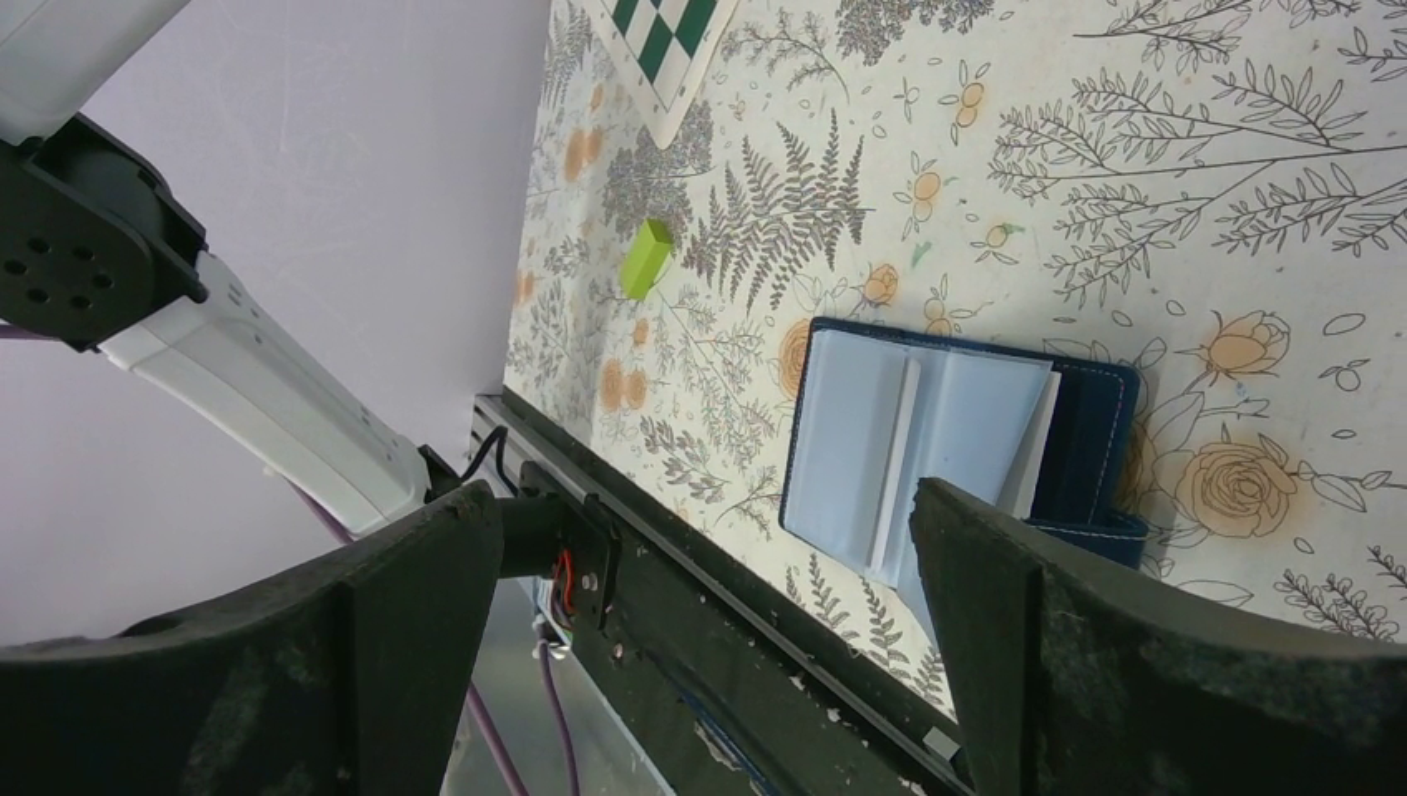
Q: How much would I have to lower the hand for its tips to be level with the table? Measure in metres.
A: Approx. 0.145m.
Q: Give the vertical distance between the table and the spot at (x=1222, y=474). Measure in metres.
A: Approx. 0.000m.
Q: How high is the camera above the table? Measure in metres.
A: Approx. 0.227m.
